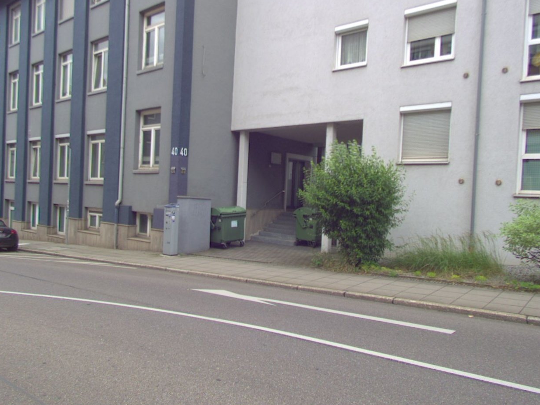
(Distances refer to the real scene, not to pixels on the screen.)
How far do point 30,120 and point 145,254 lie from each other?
12389mm

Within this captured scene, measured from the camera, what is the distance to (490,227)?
11396mm

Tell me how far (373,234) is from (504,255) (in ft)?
11.1

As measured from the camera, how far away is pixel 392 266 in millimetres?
11071

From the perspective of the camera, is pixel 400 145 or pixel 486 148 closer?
pixel 486 148

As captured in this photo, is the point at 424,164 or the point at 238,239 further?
the point at 238,239

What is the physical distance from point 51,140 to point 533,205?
65.3 ft

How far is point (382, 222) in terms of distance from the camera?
10.7 meters

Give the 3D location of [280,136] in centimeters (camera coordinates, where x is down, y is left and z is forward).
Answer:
(-279, -46, 1915)

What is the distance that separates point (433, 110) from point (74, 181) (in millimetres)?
14940

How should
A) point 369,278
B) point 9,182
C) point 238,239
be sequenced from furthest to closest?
point 9,182 > point 238,239 > point 369,278

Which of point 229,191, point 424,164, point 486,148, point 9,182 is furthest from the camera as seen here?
point 9,182

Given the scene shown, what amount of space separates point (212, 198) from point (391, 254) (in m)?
6.83

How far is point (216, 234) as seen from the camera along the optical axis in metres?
15.3

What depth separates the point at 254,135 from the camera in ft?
59.3

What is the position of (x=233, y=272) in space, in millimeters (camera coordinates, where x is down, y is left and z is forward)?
(1727, 941, 11019)

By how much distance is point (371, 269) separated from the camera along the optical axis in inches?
427

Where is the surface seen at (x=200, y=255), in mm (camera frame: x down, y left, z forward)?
(1692, 2329, 14401)

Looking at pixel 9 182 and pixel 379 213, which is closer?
pixel 379 213

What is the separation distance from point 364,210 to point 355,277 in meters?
1.54

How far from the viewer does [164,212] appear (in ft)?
49.9

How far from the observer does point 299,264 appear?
12.3 m

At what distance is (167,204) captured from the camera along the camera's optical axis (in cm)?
1535
